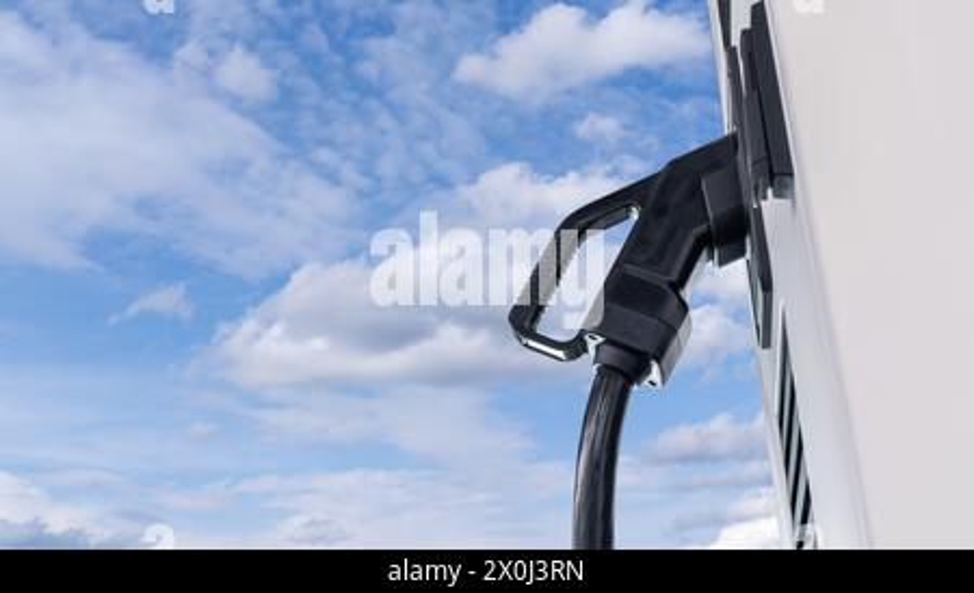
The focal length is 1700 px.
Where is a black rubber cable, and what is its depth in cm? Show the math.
Position in the image: (600, 459)
Edge pixels: (589, 548), (609, 366)
Size in the image = sqrt((609 - 589)^2 + (548 - 366)^2) = 183 px
True size: about 17.0 cm
Distance from the camera = focal length * true size / size in the image = 1700 * 17.0 / 183 = 157.9 cm
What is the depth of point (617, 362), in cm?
161.2
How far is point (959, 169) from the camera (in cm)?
127.3
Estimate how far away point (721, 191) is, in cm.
162.8
